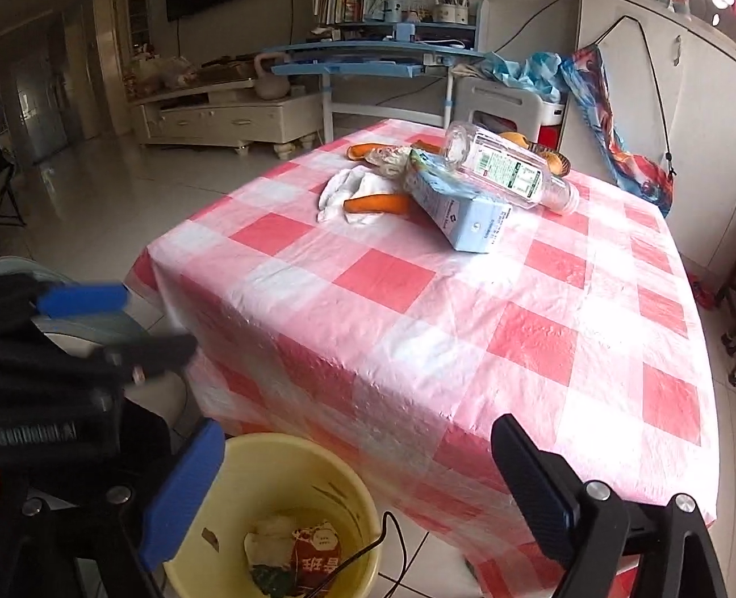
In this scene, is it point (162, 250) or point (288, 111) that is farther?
point (288, 111)

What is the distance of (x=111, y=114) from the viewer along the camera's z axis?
266.0cm

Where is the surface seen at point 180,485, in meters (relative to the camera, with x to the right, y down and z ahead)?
(-0.048, 0.047, 0.070)

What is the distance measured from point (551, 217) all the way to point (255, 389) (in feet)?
1.173

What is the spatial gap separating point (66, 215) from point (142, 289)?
1957 millimetres

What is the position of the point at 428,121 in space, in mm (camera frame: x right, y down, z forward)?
(253, -741, 1306)

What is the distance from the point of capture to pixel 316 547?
16.24 inches

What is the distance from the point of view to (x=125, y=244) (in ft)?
3.689

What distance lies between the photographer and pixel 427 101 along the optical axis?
4.474ft

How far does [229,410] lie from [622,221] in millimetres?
548

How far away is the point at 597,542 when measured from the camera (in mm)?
46

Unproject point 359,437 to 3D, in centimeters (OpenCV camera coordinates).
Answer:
(-0.6, 10.3, 24.6)

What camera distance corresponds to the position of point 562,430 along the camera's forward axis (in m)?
0.156

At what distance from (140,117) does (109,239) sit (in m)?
1.475

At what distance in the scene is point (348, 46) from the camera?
963 millimetres

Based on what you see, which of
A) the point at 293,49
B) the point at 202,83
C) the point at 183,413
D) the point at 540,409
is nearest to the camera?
the point at 540,409

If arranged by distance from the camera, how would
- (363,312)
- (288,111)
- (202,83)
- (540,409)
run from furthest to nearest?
1. (202,83)
2. (288,111)
3. (363,312)
4. (540,409)

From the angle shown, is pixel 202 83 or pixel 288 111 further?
pixel 202 83

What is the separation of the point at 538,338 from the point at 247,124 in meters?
1.763

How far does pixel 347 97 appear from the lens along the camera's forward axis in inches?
60.10

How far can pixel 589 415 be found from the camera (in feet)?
0.529

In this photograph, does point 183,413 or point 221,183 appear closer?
point 183,413

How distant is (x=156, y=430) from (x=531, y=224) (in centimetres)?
46.9
